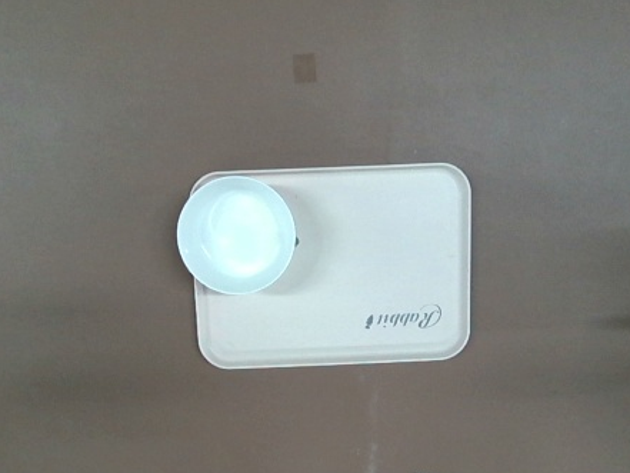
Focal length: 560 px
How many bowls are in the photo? There is one bowl.
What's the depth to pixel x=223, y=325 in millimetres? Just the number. 615
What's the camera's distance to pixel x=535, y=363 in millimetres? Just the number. 642
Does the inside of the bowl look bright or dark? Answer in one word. Bright
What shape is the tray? The tray is a rectangle with rounded corners.
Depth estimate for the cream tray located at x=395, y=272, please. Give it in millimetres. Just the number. 623
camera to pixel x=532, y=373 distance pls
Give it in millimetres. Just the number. 643
